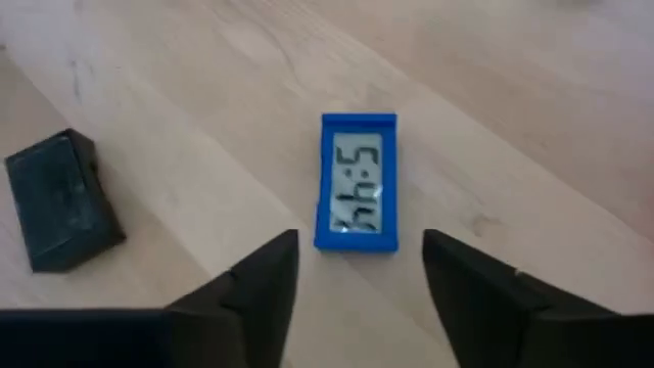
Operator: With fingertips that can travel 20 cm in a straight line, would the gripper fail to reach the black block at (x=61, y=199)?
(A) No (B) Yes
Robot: A
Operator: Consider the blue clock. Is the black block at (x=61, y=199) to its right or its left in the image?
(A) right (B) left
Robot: B
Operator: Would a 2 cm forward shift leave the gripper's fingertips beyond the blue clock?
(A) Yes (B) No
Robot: B
